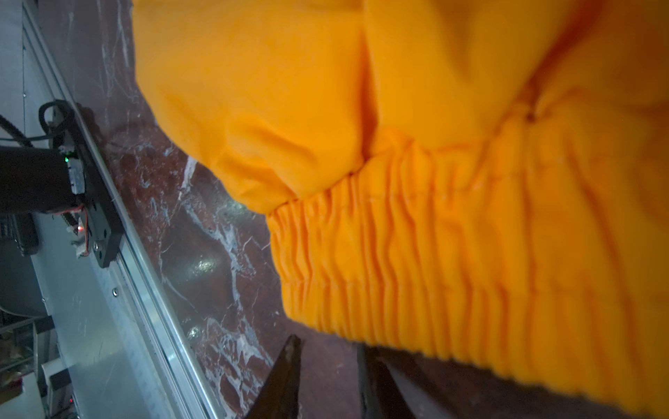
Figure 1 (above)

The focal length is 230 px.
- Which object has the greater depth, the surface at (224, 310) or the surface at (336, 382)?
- the surface at (224, 310)
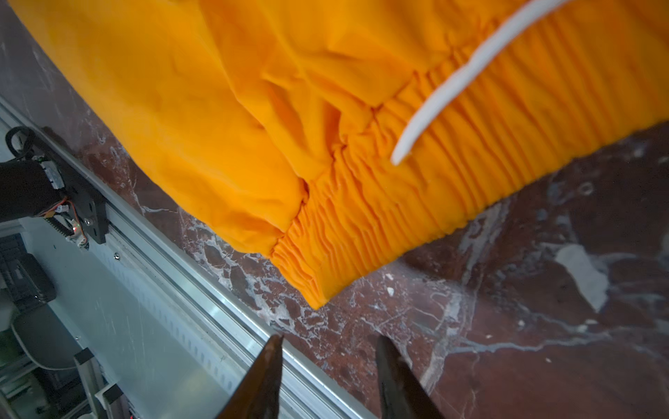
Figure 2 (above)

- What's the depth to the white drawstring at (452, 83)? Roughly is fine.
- approximately 66 mm
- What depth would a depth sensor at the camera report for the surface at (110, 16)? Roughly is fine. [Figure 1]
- approximately 198 mm
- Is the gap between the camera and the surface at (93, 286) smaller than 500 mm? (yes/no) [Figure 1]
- yes
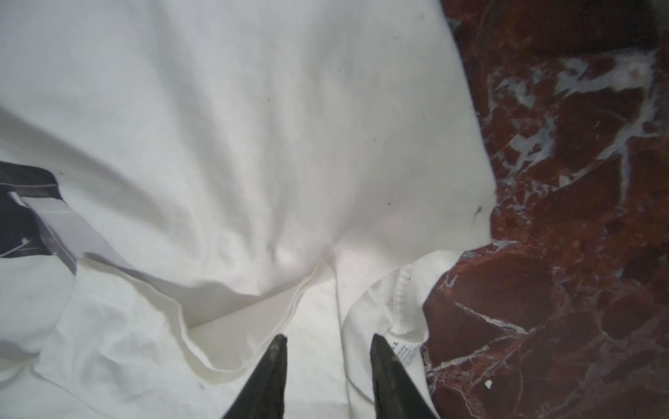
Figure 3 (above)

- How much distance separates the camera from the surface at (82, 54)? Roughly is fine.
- approximately 114 mm
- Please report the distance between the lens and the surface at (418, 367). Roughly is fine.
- approximately 159 mm
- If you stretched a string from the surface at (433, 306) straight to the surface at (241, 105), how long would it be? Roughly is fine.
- approximately 162 mm
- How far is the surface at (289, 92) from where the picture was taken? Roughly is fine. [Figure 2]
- approximately 94 mm
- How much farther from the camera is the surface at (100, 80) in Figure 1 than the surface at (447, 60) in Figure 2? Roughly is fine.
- 160 mm
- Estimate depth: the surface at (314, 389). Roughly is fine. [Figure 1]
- approximately 119 mm
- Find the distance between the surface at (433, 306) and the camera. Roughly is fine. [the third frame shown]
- approximately 157 mm
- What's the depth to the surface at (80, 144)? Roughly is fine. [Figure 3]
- approximately 124 mm
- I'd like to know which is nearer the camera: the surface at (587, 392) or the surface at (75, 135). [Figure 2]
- the surface at (587, 392)
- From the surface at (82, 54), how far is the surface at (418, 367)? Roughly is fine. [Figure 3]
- approximately 252 mm
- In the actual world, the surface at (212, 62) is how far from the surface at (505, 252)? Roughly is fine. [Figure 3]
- approximately 195 mm
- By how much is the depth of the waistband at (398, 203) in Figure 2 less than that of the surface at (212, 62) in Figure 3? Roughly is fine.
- 36 mm
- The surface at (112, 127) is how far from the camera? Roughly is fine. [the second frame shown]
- approximately 174 mm
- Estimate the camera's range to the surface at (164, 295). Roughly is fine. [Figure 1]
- approximately 204 mm
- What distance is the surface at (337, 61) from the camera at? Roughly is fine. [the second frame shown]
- approximately 79 mm
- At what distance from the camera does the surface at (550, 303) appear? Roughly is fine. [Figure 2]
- approximately 98 mm
